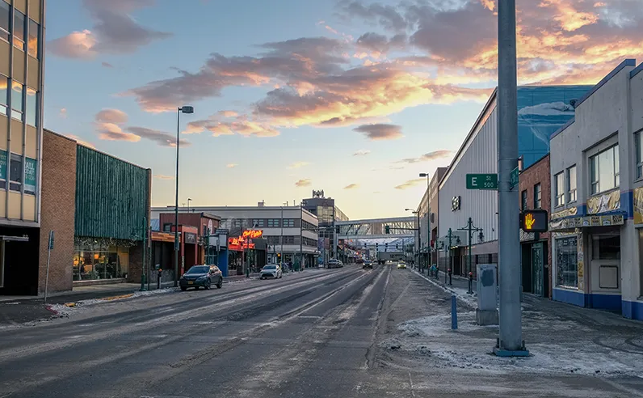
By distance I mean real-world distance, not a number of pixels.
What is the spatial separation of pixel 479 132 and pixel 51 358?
5125 centimetres

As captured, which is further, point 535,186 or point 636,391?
point 535,186

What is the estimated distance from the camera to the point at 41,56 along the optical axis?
3086cm

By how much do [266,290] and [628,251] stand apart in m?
23.7

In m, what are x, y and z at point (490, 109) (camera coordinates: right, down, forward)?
(14.30, -7.54, 51.75)

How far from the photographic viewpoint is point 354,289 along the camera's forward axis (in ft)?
133

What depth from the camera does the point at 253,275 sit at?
70437 mm

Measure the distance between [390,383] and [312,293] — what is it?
25.9 m

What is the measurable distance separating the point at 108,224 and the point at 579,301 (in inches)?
1167

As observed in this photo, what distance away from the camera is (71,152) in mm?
35031

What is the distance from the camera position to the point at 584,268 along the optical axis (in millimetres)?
24141

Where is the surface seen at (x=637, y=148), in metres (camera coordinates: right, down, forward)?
(10.15, -1.62, 19.64)

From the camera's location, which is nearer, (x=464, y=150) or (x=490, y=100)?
(x=490, y=100)

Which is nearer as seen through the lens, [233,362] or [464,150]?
[233,362]

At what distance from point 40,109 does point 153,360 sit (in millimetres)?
23013

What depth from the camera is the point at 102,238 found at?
4144 centimetres

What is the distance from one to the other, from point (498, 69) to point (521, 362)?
19.6 feet

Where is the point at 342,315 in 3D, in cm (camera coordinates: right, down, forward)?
(75, 423, 2236)

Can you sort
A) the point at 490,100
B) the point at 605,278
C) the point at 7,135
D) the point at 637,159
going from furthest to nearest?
the point at 490,100 > the point at 7,135 > the point at 605,278 > the point at 637,159

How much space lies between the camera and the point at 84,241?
40.0 metres

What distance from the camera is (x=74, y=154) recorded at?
116 ft

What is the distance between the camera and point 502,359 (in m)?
12.0

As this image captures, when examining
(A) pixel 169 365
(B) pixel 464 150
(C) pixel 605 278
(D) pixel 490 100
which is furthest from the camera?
(B) pixel 464 150
